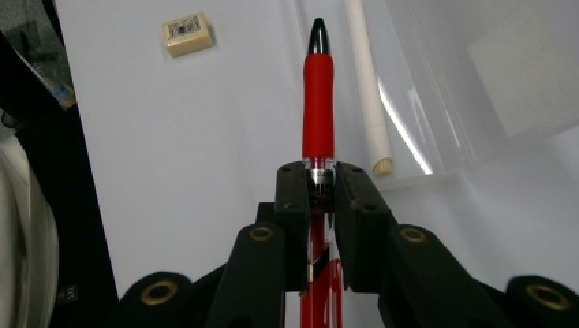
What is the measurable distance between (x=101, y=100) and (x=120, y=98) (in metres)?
0.01

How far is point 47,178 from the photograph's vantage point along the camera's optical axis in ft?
0.98

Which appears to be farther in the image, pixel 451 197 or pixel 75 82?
pixel 75 82

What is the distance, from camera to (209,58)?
0.712 feet

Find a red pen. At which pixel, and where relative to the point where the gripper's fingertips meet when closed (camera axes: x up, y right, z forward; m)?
(317, 103), offset (0.025, 0.000, -0.021)

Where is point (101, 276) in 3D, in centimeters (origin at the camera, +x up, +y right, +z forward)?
(-10.2, -16.9, 26.5)

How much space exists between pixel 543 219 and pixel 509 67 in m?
0.09

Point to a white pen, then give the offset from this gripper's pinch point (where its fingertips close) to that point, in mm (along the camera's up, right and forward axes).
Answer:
(365,82), offset (61, 42, 87)

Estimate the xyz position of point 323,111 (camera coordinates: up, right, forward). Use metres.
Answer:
(0.016, 0.010, 0.091)

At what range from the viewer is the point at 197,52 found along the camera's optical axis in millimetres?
220

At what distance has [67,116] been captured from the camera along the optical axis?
0.34 meters

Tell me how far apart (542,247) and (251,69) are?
0.20 metres

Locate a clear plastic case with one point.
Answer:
(442, 89)

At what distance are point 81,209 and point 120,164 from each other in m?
0.14

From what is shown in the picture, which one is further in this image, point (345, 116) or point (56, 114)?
point (56, 114)

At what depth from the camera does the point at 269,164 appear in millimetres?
185

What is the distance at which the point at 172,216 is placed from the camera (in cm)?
17.9

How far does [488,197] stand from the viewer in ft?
0.55

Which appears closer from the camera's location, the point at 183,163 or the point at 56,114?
the point at 183,163

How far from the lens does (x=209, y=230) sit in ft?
0.57

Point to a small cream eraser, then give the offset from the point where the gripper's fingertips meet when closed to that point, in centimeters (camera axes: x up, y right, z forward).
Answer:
(186, 33), offset (9.9, -8.2, 9.8)
